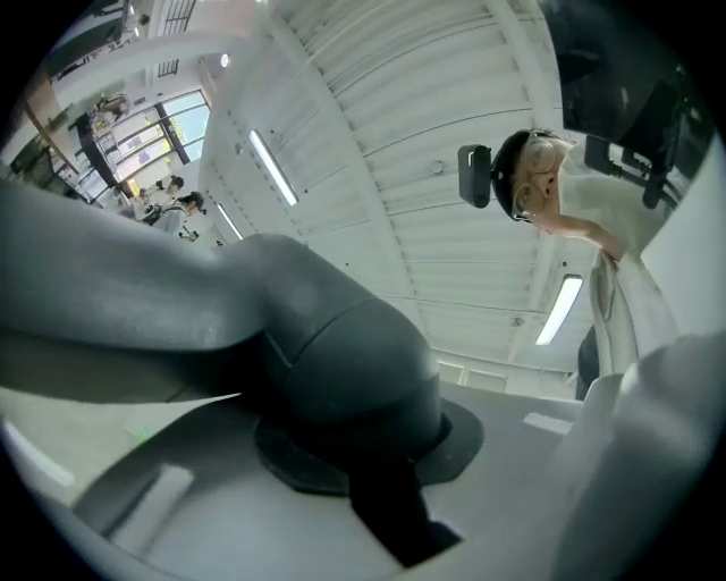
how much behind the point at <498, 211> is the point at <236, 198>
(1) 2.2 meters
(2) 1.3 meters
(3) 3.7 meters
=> (1) 2.2 meters
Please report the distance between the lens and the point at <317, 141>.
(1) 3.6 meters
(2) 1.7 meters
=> (2) 1.7 meters
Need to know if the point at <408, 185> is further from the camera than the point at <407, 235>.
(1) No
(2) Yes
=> (1) No
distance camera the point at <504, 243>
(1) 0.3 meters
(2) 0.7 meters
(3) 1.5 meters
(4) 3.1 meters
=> (3) 1.5 meters
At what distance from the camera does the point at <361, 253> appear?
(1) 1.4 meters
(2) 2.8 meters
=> (2) 2.8 meters
